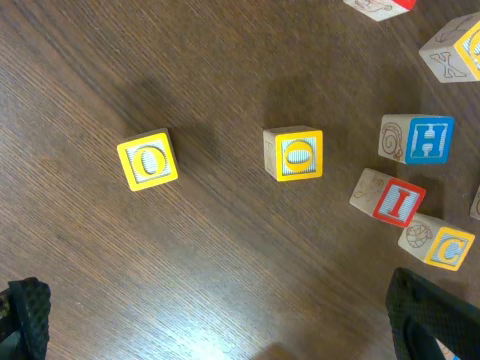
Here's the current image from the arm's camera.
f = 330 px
Looking at the wrist feed, should the fingers be moved up or down to point at the wooden cube at column 469, row 48?
Up.
What left-right shift would put the TCP in line with the wooden cube at column 469, row 48?
0.160 m to the right.
Ignoring left-right and up-down, how far ahead of the fingers along the tool axis is the wooden cube at column 469, row 48?
~0.141 m.
